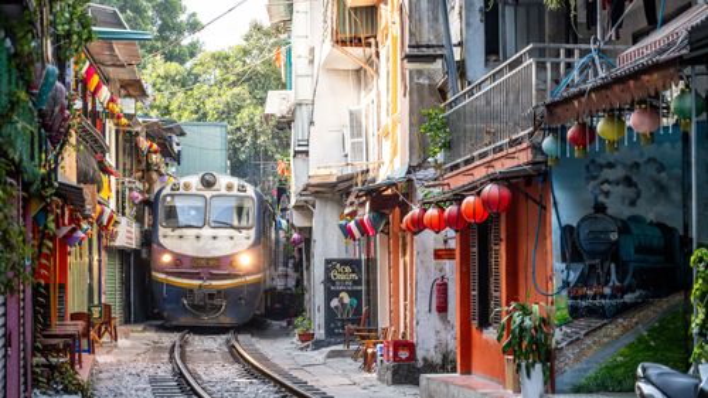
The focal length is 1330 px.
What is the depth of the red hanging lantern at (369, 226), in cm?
2312.5
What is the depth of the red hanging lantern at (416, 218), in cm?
1818.8
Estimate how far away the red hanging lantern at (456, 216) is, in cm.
1637.5
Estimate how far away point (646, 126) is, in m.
10.77
